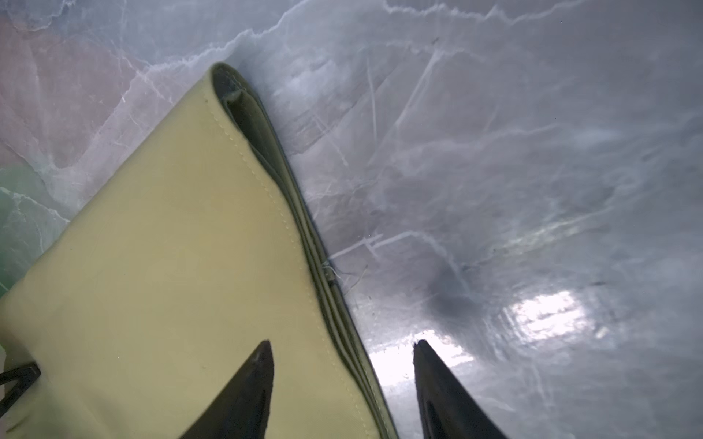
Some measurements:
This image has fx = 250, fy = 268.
Question: What's the camera depth reading for the spot at x=306, y=179? A rough figure will do. Use a full sentence.
Answer: The camera sees the spot at x=306, y=179 at a depth of 12cm.

Question: is the spot at x=349, y=176 further away than 5cm from cam
Answer: yes

Question: So how far away from us is the spot at x=403, y=368 in this picture? A rough figure will do. Use a full sentence.
Answer: The distance from the camera to the spot at x=403, y=368 is 12cm.

Question: Range to the spot at x=304, y=20? A rough figure will do. Use a full sentence.
Answer: The depth of the spot at x=304, y=20 is 11cm.

Question: Report the depth difference of the spot at x=201, y=277 with respect to the spot at x=367, y=277. A rough figure will do. Use a full sentence.
Answer: The front-to-back separation from the spot at x=367, y=277 back to the spot at x=201, y=277 is 2cm.

Question: distance the spot at x=304, y=20 and the spot at x=306, y=179
A rough figure will do. Use a full sentence.
Answer: Taking depth into account, the spot at x=304, y=20 and the spot at x=306, y=179 are 7cm apart.

Question: 20cm: is the spot at x=216, y=22 farther than that from the camera?
Answer: no

Question: If you measured straight from the spot at x=216, y=22 to the spot at x=201, y=277 with a ruler, what would you get? A rough figure will do. Use a full sentence.
Answer: The real-world distance between the spot at x=216, y=22 and the spot at x=201, y=277 is approximately 13cm.

